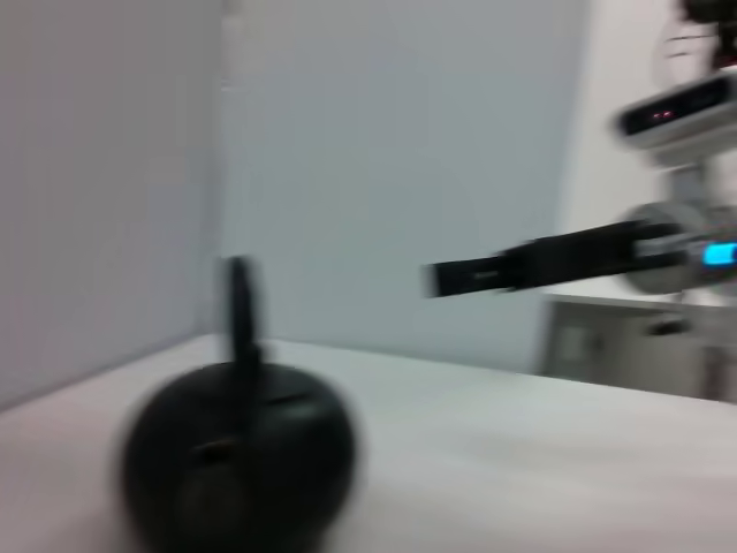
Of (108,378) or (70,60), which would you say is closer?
(70,60)

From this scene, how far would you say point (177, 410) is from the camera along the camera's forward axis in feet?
1.14

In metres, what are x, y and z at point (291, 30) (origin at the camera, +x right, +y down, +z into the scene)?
(-0.078, -0.284, 0.804)

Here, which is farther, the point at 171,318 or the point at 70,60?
the point at 171,318

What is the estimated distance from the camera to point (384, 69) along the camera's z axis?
778 mm

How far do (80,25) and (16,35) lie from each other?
6.9cm

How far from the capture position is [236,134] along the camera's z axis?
0.84m

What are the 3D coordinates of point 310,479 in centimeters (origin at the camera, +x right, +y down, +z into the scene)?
(-2.4, 9.7, 34.1)

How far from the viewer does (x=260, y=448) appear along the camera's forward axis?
330mm

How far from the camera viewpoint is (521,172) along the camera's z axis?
0.75m

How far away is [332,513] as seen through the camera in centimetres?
35.3

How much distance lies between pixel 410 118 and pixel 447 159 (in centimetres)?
6.2

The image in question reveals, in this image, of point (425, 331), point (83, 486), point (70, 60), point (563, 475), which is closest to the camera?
point (83, 486)

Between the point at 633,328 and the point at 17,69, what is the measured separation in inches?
61.50

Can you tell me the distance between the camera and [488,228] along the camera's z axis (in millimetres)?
769

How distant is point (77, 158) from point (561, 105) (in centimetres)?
47.1

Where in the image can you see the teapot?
(236,462)

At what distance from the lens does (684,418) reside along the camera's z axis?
638 millimetres
